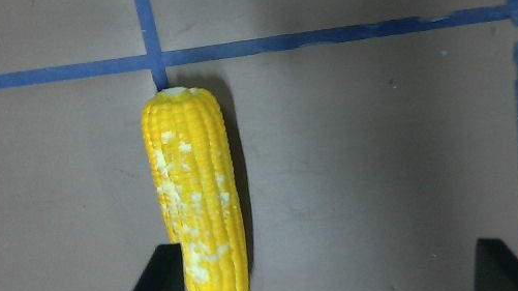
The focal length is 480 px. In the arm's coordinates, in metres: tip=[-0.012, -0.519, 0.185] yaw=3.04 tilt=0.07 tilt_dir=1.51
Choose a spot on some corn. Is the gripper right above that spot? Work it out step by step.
Corn: pixel (185, 137)
Spot straight below the gripper: (307, 122)
Error right in the image ≈ -0.071 m
Error up in the image ≈ 0.007 m, after correcting for the viewing angle (in raw pixels, the point is below the landing spot)
Image right, in the arm's axes = (cos(yaw), sin(yaw)) = (cos(3.04), sin(3.04)) = (-0.995, 0.101)
Image up, in the arm's axes = (-sin(yaw), cos(yaw)) = (-0.101, -0.995)
Move = error right × image right + error up × image up = -0.071 × (-0.995, 0.101) + 0.007 × (-0.101, -0.995) = (0.070, -0.014) m
Goal = tip + move = (-0.012, -0.519) + (0.070, -0.014) = (0.058, -0.533) m
Length of the move = √(0.070² + (-0.014)²) = 0.071 m
Lined up (within 0.02 m)? 0.071 ≥ 0.02, so no
